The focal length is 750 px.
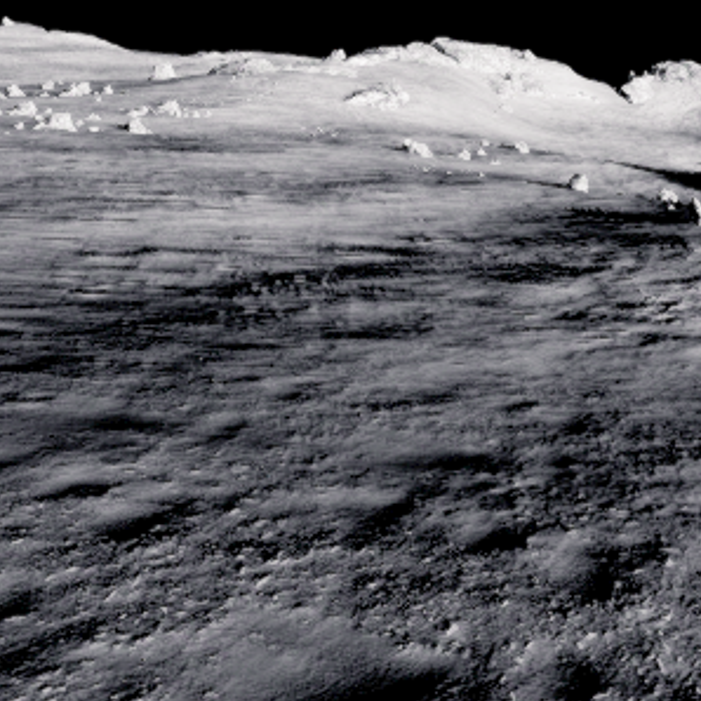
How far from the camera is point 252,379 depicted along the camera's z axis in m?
12.1

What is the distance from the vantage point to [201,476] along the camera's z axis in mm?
8623

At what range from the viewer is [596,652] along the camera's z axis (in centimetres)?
565

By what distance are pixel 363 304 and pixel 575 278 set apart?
816cm

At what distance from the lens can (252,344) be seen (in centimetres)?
1412

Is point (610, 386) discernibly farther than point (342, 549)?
Yes

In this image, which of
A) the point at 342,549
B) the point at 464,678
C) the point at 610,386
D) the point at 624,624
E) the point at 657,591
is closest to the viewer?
the point at 464,678

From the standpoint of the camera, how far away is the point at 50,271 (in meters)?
19.4

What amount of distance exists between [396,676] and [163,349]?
29.8ft

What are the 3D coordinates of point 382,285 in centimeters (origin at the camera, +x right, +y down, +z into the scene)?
(91, -178, 1997)

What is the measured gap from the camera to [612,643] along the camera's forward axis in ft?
18.9

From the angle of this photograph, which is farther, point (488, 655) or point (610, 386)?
point (610, 386)

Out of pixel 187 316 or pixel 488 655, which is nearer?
pixel 488 655

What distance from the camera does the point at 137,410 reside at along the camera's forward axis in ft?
35.0

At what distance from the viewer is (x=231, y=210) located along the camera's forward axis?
103ft

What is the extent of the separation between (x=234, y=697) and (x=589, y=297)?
666 inches

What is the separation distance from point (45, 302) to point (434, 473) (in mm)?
10727

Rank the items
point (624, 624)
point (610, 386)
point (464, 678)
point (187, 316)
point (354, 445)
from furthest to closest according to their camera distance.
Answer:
1. point (187, 316)
2. point (610, 386)
3. point (354, 445)
4. point (624, 624)
5. point (464, 678)

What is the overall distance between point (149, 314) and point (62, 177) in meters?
24.0

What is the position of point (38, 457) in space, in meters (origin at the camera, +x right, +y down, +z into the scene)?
(-3.21, 1.04, 9.00)

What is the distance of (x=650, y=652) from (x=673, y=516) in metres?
2.52

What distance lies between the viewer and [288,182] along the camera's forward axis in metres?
40.6

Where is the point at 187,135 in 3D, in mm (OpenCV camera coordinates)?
(-13972, -19149, 67349)
